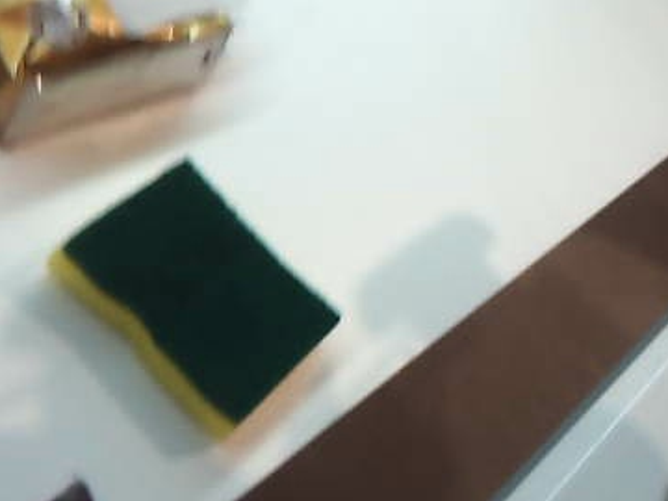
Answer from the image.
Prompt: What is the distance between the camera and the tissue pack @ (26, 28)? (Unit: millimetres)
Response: About 329 millimetres

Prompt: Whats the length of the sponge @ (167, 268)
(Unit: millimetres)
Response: About 98 millimetres

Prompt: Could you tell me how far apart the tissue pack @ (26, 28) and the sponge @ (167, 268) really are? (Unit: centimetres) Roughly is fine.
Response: About 11 centimetres

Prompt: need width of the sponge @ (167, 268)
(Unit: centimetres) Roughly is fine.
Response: About 7 centimetres

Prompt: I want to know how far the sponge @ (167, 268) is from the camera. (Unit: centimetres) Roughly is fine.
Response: About 35 centimetres

